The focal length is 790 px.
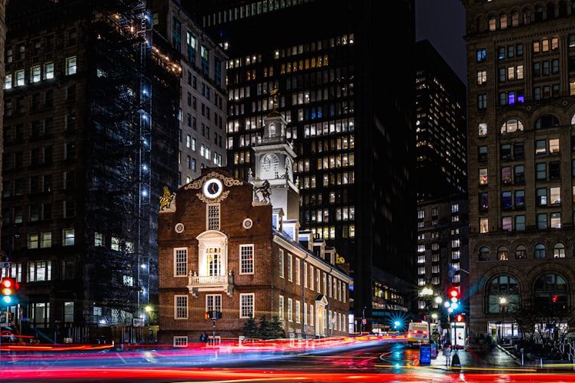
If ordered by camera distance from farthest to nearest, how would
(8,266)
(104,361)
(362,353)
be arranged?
(362,353) > (104,361) > (8,266)

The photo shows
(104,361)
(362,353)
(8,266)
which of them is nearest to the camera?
(8,266)

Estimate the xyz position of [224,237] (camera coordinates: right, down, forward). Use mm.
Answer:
(-5915, 4290, 74013)

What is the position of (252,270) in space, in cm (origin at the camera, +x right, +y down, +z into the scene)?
(-322, 733, 7349)

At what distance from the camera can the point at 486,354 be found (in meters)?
60.1

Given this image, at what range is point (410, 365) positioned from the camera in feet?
147

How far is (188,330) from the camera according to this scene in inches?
2916

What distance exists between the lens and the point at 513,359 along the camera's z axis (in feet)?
170

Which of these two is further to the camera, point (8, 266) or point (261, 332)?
point (261, 332)

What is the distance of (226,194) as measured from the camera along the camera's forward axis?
74.5 m

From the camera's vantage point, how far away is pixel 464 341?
3052 inches

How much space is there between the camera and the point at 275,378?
1303 inches

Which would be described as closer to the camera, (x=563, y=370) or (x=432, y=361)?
(x=563, y=370)

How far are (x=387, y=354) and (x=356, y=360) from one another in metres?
10.5

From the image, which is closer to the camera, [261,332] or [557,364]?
[557,364]

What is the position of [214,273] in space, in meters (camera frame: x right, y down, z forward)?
(-6.90, 7.74, 74.60)

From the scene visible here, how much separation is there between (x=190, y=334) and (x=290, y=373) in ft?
123

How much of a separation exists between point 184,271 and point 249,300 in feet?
23.1

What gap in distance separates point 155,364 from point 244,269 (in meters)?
29.0

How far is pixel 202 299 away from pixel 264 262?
6912mm

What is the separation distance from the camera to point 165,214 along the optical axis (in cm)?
7622

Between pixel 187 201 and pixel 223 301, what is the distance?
33.5 ft

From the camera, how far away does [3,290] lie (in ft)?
108
